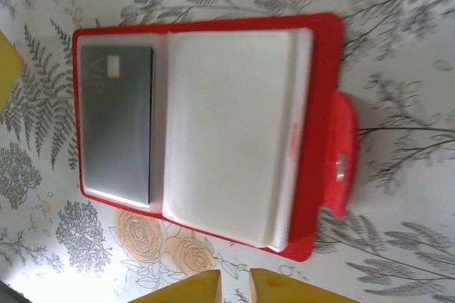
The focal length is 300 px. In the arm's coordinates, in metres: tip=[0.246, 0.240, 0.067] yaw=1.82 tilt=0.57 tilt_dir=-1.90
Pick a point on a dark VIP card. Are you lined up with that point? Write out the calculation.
Dark VIP card: pixel (116, 72)
Where the gripper would land: (283, 235)
Gap right in the image ~ -0.092 m
Gap up in the image ~ 0.080 m
Image right, in the arm's axes = (cos(yaw), sin(yaw)) = (cos(1.82), sin(1.82)) = (-0.247, 0.969)
Image up, in the arm's axes = (-sin(yaw), cos(yaw)) = (-0.969, -0.247)
Move = gap right * image right + gap up * image up = -0.092 * (-0.247, 0.969) + 0.080 * (-0.969, -0.247) = (-0.055, -0.109) m
Goal = tip + move = (0.246, 0.240) + (-0.055, -0.109) = (0.191, 0.131) m
Length of the move = sqrt((-0.055)**2 + (-0.109)**2) = 0.122 m
Lined up (within 0.02 m)? 0.122 >= 0.02, so no
